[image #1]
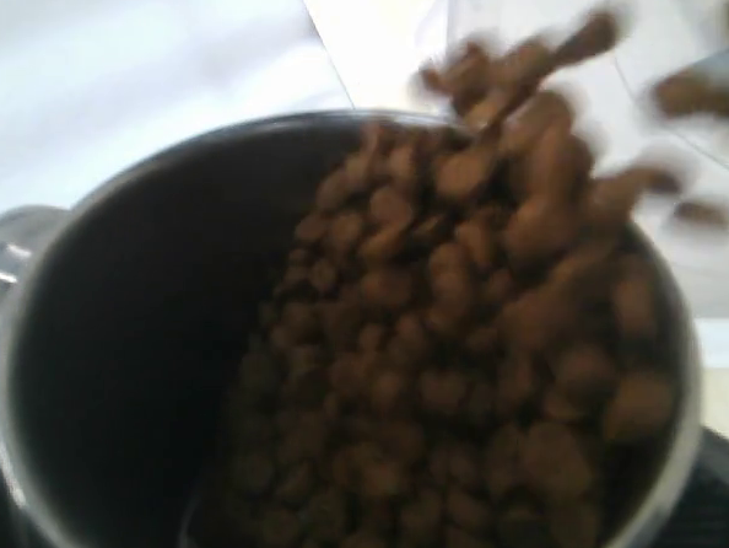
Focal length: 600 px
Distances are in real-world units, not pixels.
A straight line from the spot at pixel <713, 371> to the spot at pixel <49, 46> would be 0.533 metres long.
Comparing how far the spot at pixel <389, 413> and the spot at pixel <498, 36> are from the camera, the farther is the spot at pixel <498, 36>.
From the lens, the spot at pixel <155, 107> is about 0.516 metres away.
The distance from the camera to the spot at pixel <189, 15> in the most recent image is 0.537 metres.
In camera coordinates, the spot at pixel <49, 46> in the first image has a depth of 0.498 metres.
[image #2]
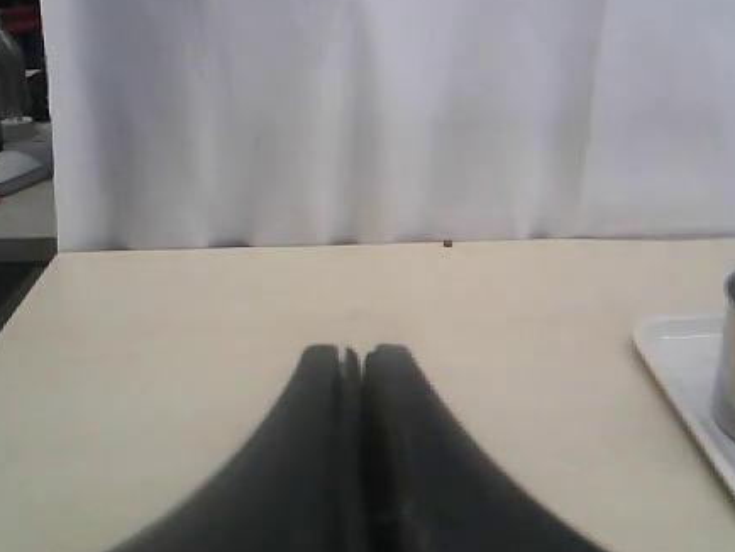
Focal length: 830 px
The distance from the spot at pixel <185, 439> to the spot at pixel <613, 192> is 0.402 metres.
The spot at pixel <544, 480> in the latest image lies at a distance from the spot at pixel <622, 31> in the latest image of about 0.358 metres.
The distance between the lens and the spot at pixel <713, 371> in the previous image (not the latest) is 0.323 metres.
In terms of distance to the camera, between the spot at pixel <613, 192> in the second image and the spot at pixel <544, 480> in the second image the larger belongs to the spot at pixel <613, 192> in the second image.
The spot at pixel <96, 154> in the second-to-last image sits 0.496 metres from the camera.
